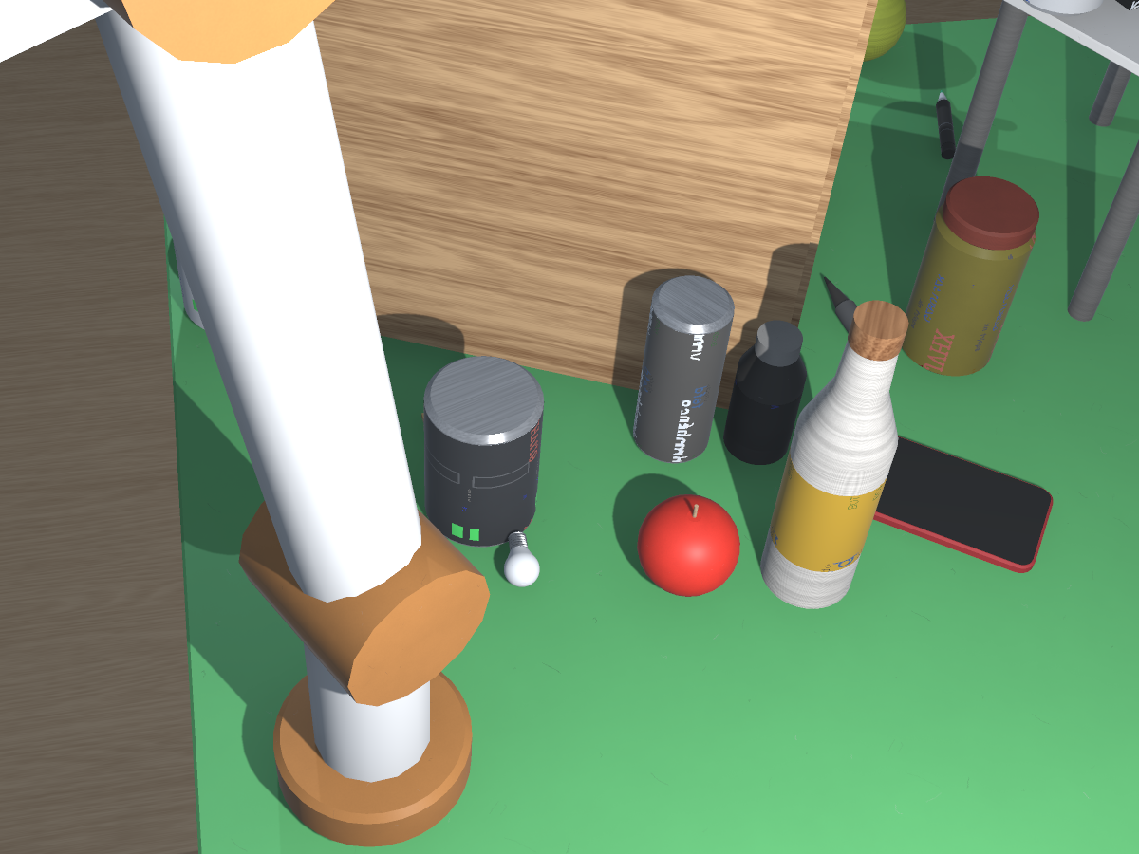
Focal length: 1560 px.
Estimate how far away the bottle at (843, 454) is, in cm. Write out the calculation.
Physical size ~ 5.9 cm
Opposite edges: (792, 437), (889, 470)
Size in pixels = sqrt((889 - 792)**2 + (470 - 437)**2) = 102 px
Distance from the camera = focal length * physical size / size in pixels = 1560 * 5.9 / 102 = 90.2 cm
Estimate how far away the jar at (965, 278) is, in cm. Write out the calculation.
Physical size ~ 14.8 cm
Opposite edges: (931, 371), (1003, 179)
Size in pixels = sqrt((1003 - 931)**2 + (371 - 179)**2) = 205 px
Distance from the camera = focal length * physical size / size in pixels = 1560 * 14.8 / 205 = 112.6 cm
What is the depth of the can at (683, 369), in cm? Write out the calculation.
Physical size ~ 5.1 cm
Opposite edges: (643, 361), (720, 377)
Size in pixels = sqrt((720 - 643)**2 + (377 - 361)**2) = 79 px
Distance from the camera = focal length * physical size / size in pixels = 1560 * 5.1 / 79 = 100.7 cm
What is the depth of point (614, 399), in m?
1.111
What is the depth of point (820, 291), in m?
1.200
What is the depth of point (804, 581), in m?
0.980
